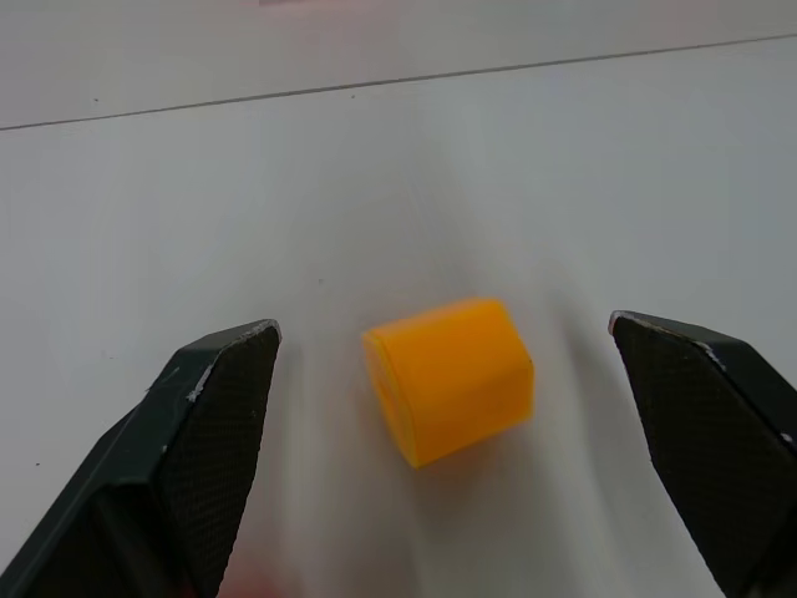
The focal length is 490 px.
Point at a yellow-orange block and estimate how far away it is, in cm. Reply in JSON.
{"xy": [448, 378], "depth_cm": 9.6}
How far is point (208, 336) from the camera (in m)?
0.090
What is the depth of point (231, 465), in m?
0.075
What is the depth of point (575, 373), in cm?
12.8
